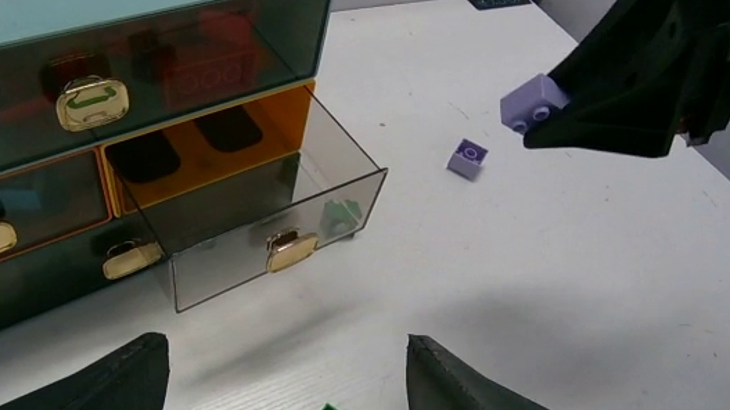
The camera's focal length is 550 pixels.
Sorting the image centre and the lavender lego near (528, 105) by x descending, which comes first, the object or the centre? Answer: the object
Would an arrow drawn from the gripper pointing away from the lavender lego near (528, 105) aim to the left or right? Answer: left
